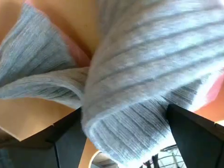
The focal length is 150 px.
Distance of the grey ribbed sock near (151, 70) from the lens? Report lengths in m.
0.078 metres.

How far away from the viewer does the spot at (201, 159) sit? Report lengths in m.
0.070 metres.

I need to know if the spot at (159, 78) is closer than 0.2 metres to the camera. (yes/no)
Yes.

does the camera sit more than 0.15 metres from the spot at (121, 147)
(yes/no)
No.

